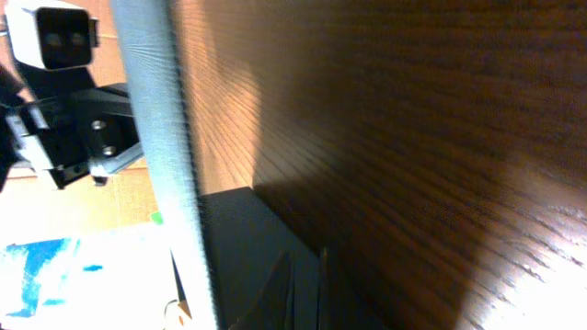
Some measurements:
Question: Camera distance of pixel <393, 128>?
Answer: 13 cm.

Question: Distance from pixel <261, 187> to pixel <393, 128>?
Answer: 16 cm.

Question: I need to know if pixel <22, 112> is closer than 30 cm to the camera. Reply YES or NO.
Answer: YES.

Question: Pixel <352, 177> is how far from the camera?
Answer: 16 cm.

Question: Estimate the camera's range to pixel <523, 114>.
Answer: 9 cm.

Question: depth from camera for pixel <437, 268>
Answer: 12 cm.

